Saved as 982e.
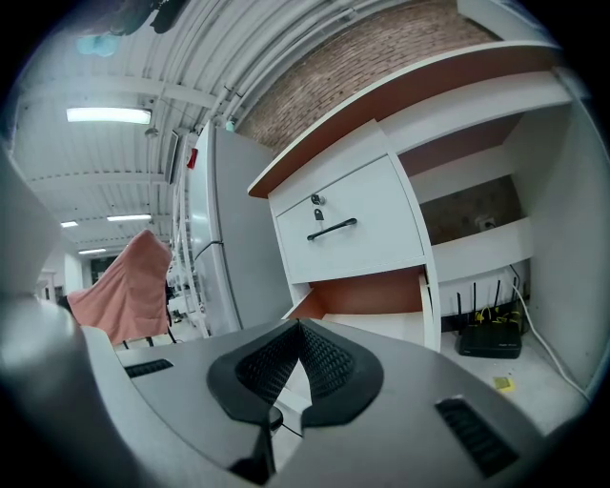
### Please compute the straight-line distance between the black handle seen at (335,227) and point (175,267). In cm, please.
220.1 centimetres.

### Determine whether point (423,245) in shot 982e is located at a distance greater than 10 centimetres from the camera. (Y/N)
Y.

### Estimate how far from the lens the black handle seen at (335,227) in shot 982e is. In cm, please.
25.1 centimetres.

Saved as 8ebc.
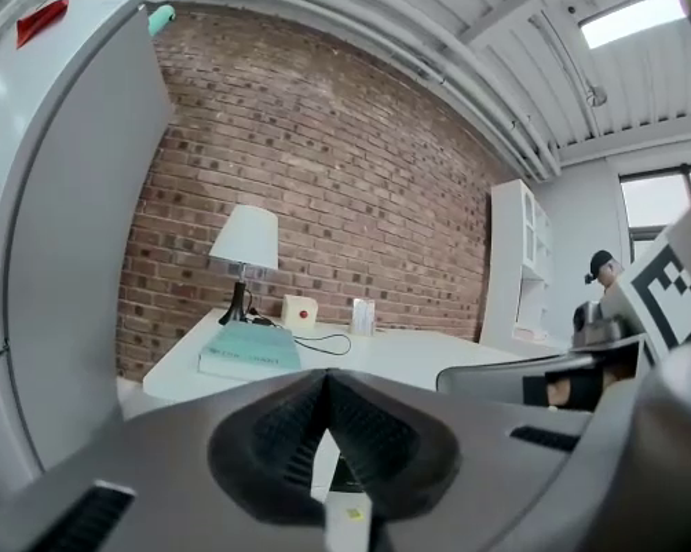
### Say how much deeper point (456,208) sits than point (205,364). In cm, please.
104.5 centimetres.

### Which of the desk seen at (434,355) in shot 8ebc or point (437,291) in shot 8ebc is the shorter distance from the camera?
The desk seen at (434,355) in shot 8ebc.

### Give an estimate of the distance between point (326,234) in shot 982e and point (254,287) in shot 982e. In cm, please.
51.6 centimetres.

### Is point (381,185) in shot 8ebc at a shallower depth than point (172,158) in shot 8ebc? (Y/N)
N.

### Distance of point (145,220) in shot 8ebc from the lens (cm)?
55.8 centimetres.

